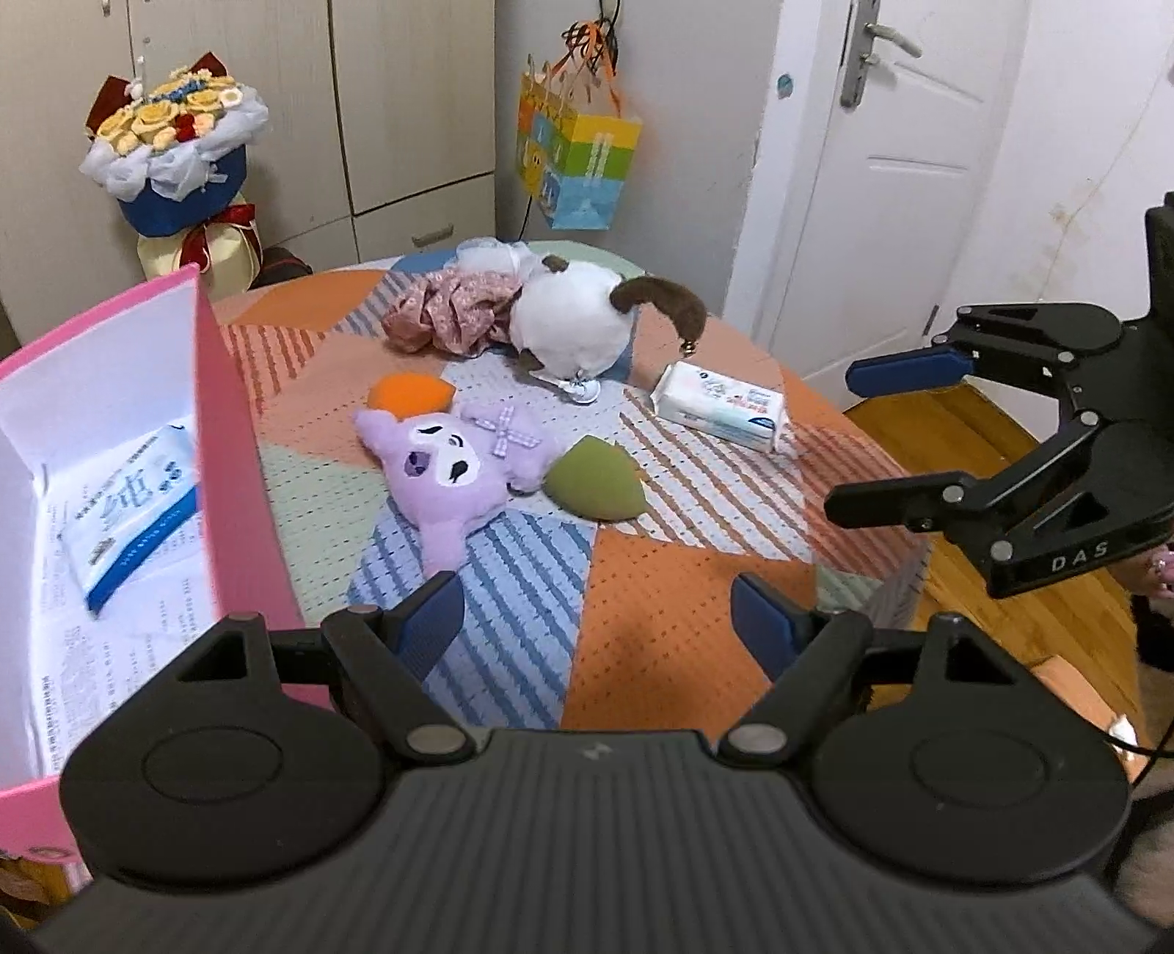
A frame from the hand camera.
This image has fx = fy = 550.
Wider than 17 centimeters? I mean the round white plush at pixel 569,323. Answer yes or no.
no

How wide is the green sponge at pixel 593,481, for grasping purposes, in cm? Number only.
5.3

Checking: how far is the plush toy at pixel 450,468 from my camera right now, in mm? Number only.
265

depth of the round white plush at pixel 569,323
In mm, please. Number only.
312

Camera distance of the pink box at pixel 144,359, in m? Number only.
0.263

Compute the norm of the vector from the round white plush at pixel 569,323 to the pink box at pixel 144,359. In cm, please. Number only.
28.2

